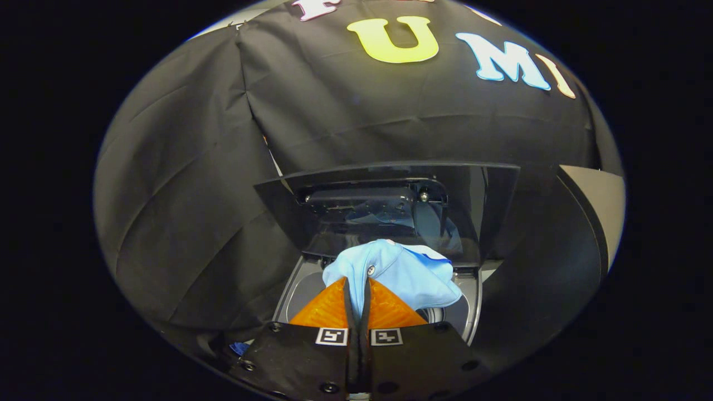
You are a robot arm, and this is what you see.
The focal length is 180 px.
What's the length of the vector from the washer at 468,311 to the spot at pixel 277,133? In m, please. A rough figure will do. My estimate is 0.80 meters.
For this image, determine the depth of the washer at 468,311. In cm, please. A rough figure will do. Roughly 19 centimeters.
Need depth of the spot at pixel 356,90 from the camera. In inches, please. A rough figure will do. It's about 20 inches away.
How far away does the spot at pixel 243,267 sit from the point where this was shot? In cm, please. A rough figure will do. About 60 centimeters from the camera.
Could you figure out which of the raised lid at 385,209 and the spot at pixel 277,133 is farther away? The farther one is the spot at pixel 277,133.
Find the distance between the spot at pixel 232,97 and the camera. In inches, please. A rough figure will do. I'd estimate 17 inches.
